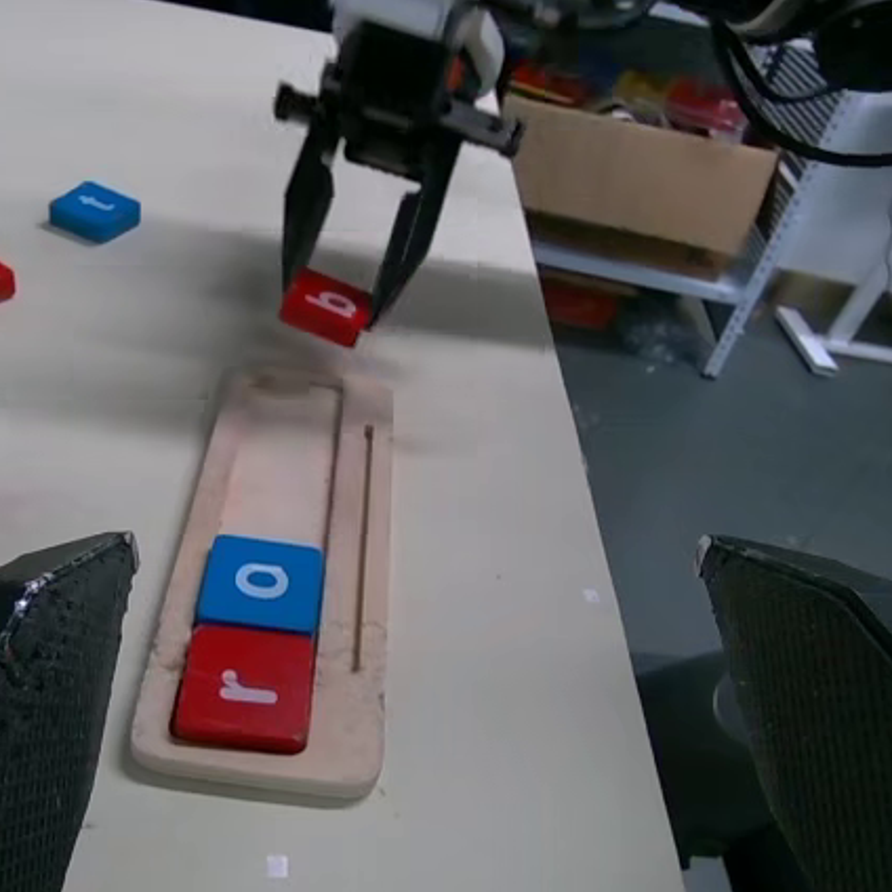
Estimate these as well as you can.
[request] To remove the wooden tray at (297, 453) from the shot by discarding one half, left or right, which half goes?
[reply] left
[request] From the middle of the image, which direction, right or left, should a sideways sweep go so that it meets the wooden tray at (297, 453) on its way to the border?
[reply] left
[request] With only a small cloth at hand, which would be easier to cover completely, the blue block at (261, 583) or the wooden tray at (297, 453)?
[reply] the blue block
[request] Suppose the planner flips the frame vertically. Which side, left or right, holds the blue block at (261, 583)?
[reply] left
